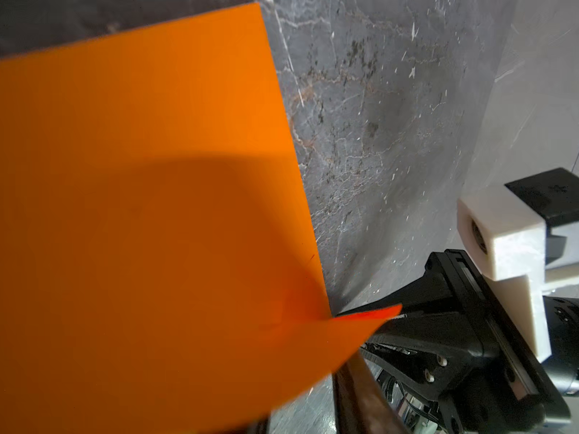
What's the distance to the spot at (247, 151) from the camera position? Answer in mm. 84 millimetres.
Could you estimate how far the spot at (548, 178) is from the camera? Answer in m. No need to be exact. 0.10 metres.
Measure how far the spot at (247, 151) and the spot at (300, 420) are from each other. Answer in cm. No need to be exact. 20 centimetres.
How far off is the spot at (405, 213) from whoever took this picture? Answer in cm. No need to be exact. 25 centimetres.
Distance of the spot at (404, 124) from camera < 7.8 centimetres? No.
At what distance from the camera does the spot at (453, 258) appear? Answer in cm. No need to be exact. 17 centimetres.
